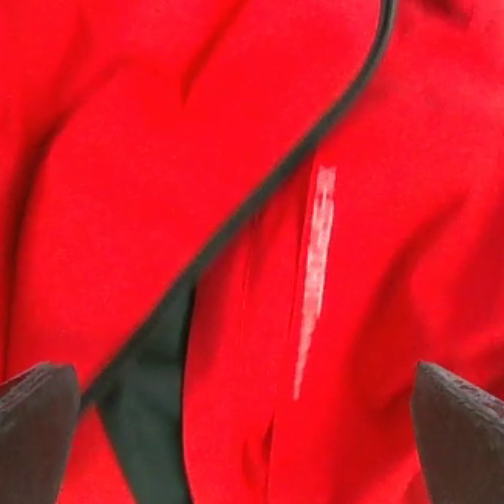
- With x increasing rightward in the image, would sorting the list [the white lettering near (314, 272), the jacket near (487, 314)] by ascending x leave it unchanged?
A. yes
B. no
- A
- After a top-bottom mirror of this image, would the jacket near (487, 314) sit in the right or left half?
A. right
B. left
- A
